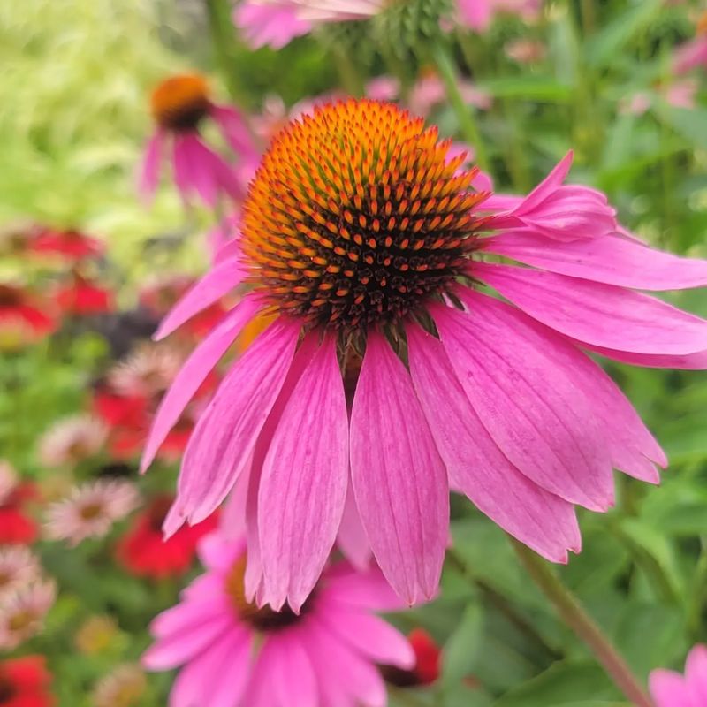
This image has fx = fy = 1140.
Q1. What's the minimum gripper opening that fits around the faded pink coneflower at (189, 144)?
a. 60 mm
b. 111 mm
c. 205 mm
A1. a. 60 mm

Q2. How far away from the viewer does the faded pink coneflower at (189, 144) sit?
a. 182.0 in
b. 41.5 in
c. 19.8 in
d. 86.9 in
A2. c. 19.8 in

